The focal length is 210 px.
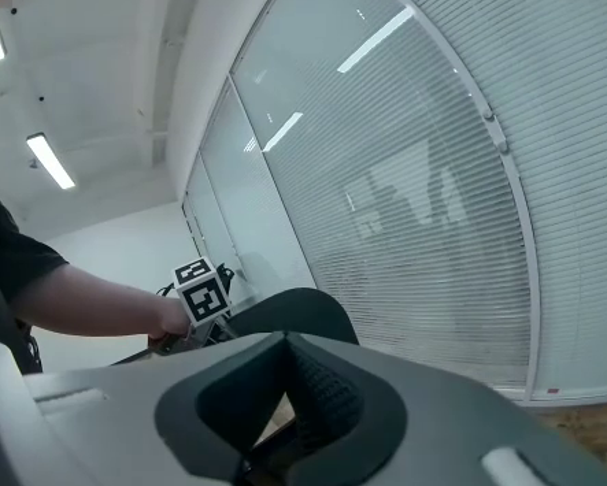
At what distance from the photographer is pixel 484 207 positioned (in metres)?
0.59

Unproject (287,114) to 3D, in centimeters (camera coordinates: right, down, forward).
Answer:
(-9.1, -75.5, 108.4)

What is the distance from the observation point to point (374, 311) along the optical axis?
1130 mm

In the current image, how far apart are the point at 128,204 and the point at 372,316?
4547 millimetres

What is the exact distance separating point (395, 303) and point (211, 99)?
7.331ft

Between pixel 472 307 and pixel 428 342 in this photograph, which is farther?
pixel 428 342

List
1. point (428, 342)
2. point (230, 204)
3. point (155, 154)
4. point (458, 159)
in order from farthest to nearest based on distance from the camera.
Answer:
point (155, 154)
point (230, 204)
point (428, 342)
point (458, 159)

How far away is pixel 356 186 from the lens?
3.112 feet

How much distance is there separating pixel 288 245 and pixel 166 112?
3.14m

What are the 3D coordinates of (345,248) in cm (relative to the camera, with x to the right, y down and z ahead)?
(23.5, 3.1, 113.5)

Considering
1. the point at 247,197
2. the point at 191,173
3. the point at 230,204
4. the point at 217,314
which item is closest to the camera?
the point at 217,314

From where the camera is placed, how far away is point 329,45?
2.413ft

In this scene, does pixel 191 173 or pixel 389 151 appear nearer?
pixel 389 151

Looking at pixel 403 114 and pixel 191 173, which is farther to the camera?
pixel 191 173

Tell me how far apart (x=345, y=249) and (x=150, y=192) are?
14.128 feet

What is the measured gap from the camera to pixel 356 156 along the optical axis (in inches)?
34.91

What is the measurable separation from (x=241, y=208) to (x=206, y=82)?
1331 mm

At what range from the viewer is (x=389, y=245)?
932 mm

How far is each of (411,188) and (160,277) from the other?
4222 mm

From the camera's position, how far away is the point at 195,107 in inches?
74.80

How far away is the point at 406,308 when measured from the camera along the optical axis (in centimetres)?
97.4

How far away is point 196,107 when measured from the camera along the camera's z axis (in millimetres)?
1881

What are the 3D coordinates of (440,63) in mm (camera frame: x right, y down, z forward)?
(481, -609, 497)
